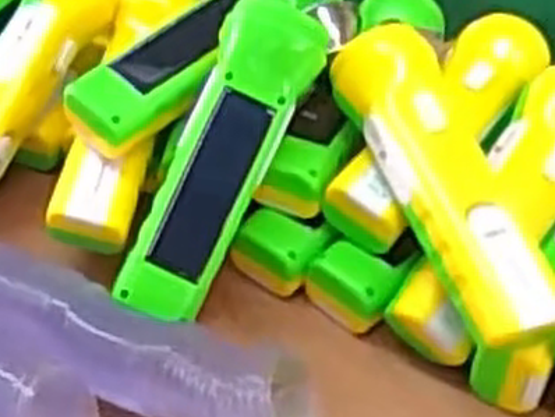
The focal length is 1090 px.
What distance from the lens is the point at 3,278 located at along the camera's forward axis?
1.705 feet

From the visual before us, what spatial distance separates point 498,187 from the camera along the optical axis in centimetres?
54.6

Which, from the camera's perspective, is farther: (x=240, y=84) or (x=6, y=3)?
(x=6, y=3)

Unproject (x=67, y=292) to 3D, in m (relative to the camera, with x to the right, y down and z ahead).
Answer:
(-0.100, 0.040, 0.516)

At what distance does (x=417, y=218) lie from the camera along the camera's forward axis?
0.521 meters

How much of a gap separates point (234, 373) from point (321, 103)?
178 millimetres

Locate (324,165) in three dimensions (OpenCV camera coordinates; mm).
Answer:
(23, -22, 555)

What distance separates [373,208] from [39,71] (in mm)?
190

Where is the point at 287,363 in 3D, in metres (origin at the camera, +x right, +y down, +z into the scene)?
(0.004, 0.070, 0.501)

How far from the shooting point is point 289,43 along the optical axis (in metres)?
0.535

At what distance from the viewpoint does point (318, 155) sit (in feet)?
1.827

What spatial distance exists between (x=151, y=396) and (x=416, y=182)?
159 millimetres

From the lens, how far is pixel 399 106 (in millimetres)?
520

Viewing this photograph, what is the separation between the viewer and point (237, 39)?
20.98 inches

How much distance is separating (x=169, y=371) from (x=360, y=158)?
14.5cm

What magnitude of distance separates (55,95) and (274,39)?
0.434 ft

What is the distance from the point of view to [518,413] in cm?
53.1

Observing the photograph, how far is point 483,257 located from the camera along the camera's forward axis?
0.503m

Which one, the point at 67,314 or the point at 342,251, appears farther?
the point at 342,251

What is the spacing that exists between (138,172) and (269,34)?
0.096 m
